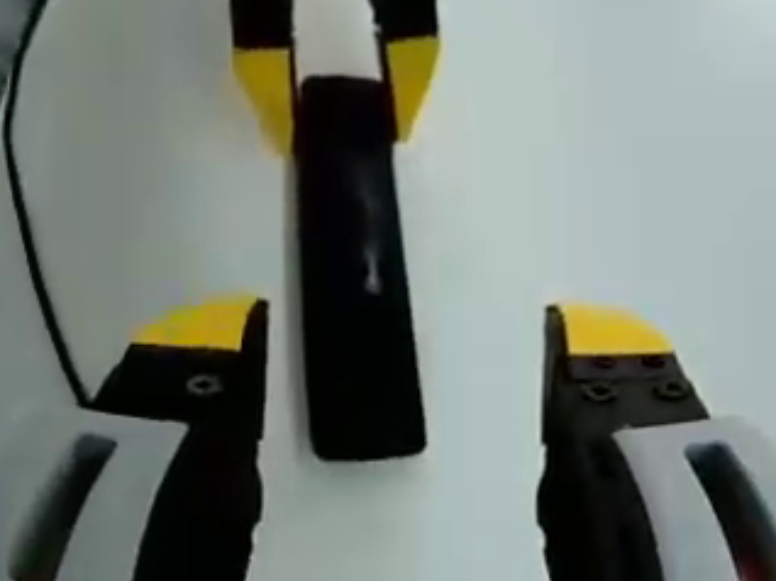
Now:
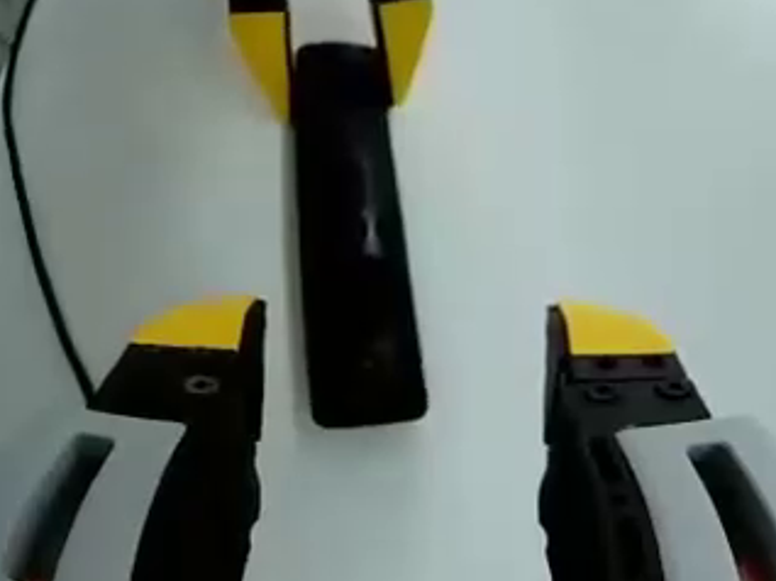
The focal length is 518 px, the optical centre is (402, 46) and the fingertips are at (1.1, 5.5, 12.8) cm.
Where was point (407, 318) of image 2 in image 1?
[407, 355]
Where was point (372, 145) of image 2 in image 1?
[375, 183]
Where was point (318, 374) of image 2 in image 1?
[317, 410]
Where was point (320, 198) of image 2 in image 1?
[322, 233]
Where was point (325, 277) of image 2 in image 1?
[326, 313]
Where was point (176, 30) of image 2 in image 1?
[179, 49]
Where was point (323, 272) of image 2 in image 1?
[324, 307]
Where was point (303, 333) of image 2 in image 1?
[304, 365]
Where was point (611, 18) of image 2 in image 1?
[615, 43]
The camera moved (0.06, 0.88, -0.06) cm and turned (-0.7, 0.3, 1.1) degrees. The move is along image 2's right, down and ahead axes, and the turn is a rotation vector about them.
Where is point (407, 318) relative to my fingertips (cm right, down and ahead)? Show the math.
Match in image 1: (407, 355)
Lens distortion: too large to triangulate
Depth ≈ 15.3 cm
Right of the camera ≈ 0.2 cm
Down from the camera ≈ 8.9 cm
From the fingertips = (right, down, depth) − fingertips = (0.2, 8.9, 15.3) − (1.1, 5.5, 12.8) = (-0.9, 3.4, 2.5) cm
If I closed now, would that point be between the fingertips? no
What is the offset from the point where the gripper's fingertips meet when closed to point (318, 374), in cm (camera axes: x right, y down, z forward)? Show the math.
Match in image 1: (317, 410)
Lens distortion: too large to triangulate
Depth ≈ 14.0 cm
Right of the camera ≈ -2.7 cm
Down from the camera ≈ 10.5 cm
From the fingertips = (right, down, depth) − fingertips = (-2.7, 10.5, 14.0) − (1.1, 5.5, 12.8) = (-3.8, 5.0, 1.2) cm
If I closed now, would that point be between the fingertips? no
